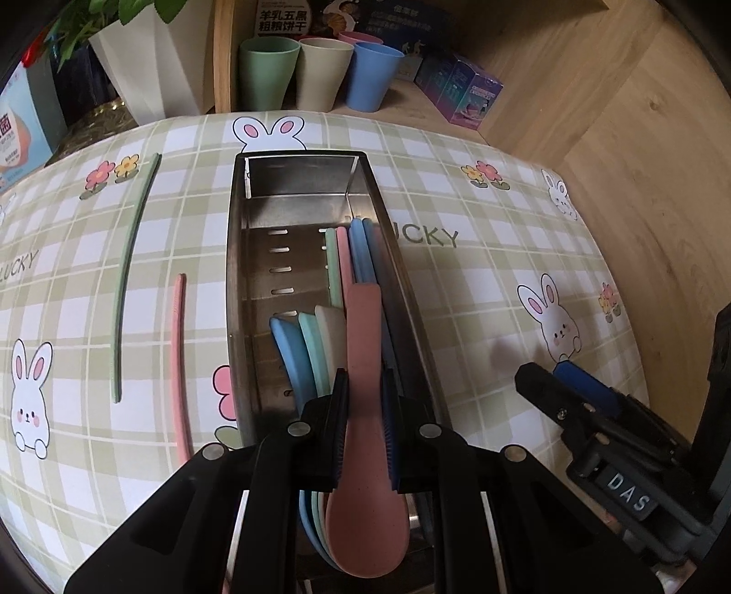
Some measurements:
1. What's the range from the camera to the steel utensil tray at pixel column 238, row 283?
5.0 inches
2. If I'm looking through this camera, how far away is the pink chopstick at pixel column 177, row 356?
5.4 inches
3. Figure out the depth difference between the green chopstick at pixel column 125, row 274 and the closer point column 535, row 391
1.0 inches
